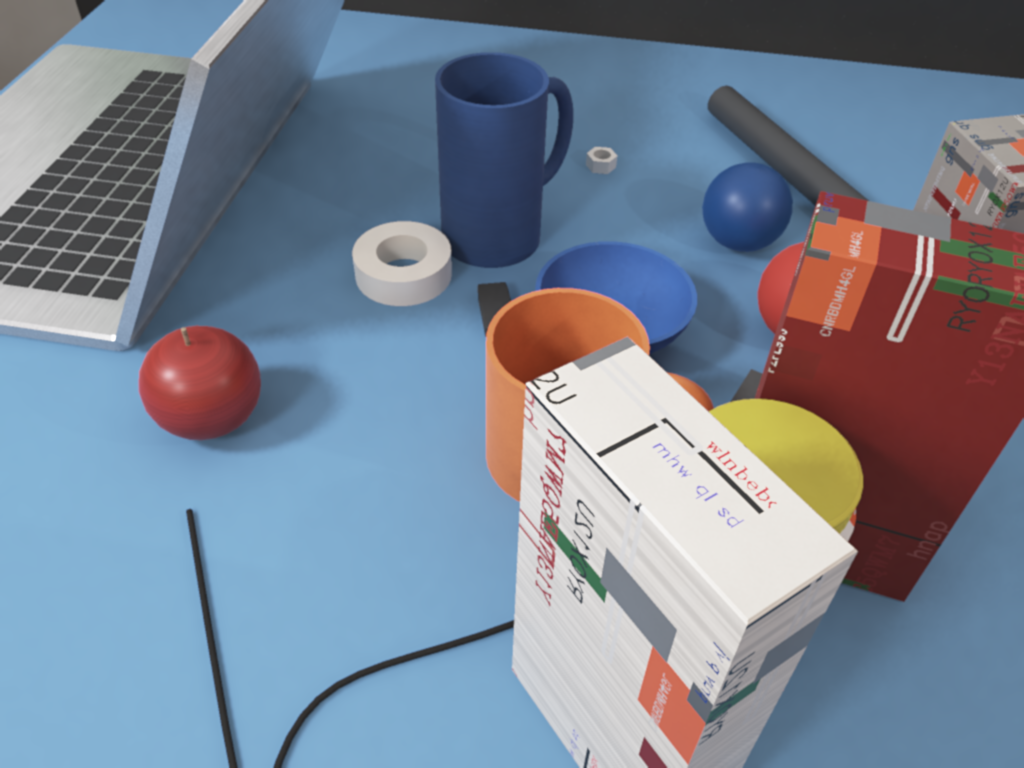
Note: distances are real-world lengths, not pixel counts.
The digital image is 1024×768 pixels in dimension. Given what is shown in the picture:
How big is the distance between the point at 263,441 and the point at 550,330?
162 millimetres

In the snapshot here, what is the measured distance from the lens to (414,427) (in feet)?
1.60

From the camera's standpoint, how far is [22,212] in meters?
0.59

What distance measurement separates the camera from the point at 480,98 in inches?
22.19

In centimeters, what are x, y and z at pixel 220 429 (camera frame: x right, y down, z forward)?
(-14.7, 2.3, 45.7)

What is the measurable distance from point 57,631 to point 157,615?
0.139ft

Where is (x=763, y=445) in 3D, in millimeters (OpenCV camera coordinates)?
(93, 23, 335)

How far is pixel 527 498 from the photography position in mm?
296

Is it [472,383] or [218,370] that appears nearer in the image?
[218,370]

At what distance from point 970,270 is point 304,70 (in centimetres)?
51.0

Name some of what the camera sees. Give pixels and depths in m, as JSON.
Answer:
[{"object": "mug", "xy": [496, 154], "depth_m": 0.522}]

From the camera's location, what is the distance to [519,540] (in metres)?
0.32

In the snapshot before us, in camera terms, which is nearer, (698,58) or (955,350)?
(955,350)

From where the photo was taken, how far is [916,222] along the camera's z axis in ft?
1.05

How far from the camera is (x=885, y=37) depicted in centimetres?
85.9

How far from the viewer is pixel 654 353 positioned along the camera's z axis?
53.1 centimetres

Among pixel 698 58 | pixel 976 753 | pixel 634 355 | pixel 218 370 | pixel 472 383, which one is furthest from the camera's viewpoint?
pixel 698 58

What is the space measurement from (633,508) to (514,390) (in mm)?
170
